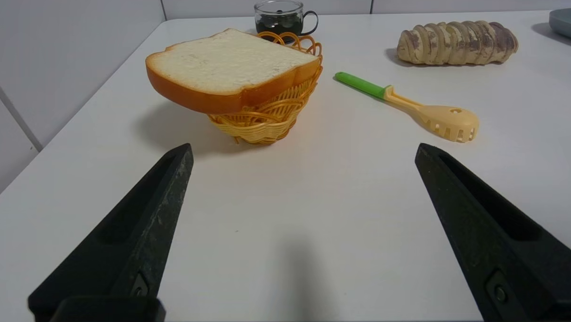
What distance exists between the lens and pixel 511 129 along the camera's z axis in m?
0.302

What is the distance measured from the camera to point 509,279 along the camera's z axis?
75 millimetres

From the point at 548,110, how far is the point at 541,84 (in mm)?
65

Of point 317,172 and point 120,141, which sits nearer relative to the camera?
point 317,172

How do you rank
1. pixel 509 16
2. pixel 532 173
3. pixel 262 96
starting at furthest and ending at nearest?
pixel 509 16 → pixel 532 173 → pixel 262 96

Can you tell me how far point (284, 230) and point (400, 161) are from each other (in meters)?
0.123

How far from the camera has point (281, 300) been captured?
7.04 inches

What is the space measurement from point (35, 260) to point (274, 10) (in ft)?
1.485

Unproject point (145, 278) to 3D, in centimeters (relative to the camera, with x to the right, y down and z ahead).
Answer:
(-3.5, 3.0, 7.7)

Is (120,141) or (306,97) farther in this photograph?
(120,141)

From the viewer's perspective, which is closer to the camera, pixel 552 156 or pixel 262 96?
pixel 262 96

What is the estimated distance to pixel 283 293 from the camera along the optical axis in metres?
0.182

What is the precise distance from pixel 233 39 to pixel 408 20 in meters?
0.399

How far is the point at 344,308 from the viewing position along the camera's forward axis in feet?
0.575

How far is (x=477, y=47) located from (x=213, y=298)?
42.0cm

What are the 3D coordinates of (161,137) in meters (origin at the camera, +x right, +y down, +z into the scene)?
(-0.124, -0.023, 0.302)

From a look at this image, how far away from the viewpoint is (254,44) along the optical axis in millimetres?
296

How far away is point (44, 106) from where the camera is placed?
0.978 feet

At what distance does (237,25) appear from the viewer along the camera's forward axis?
21.95 inches

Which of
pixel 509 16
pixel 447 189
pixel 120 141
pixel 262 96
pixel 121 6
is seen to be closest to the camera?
pixel 447 189

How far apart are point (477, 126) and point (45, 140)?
418mm

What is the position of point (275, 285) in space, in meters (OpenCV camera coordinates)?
(-0.006, 0.076, 0.186)

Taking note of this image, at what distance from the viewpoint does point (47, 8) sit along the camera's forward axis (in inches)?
11.82
